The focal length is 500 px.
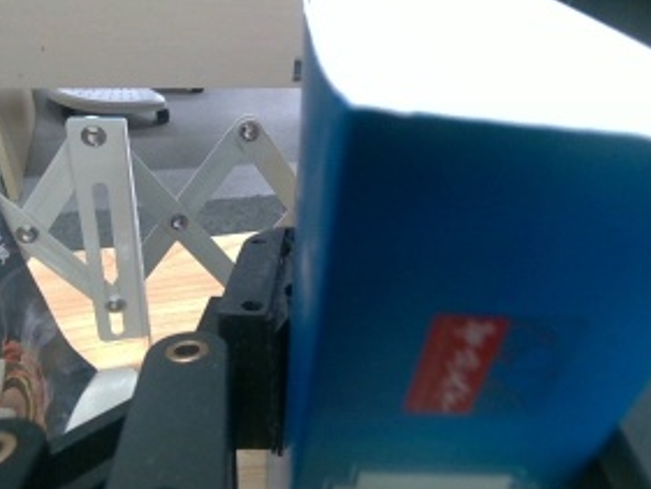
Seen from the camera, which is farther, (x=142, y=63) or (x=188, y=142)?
(x=188, y=142)

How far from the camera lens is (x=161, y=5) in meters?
1.24

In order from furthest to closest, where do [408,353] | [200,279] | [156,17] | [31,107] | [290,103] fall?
1. [290,103]
2. [31,107]
3. [156,17]
4. [200,279]
5. [408,353]

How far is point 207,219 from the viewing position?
4.841ft

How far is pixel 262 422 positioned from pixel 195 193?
18.8 centimetres

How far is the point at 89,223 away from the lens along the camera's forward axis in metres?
0.23

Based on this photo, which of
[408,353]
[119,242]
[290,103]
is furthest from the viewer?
[290,103]

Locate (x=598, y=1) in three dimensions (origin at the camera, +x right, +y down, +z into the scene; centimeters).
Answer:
(67.8, -60.4, 124.5)

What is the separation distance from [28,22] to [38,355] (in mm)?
1224

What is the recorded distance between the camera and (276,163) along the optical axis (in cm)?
26.0

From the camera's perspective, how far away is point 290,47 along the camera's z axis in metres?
1.42

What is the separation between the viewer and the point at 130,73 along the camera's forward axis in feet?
4.31

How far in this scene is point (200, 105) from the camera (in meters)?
2.10

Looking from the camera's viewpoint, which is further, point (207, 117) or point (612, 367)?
point (207, 117)

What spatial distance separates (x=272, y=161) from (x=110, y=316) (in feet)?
0.41

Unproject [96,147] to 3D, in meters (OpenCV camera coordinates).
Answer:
(-0.100, -0.042, 0.215)

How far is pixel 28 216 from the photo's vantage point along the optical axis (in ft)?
0.73

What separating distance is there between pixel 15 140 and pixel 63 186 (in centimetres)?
146.4

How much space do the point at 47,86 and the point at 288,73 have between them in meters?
0.65

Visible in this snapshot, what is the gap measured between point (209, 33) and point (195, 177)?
1217mm

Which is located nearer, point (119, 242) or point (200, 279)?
point (119, 242)

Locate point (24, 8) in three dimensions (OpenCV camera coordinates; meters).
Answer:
(-0.701, -0.550, 1.136)

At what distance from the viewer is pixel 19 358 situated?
221 millimetres
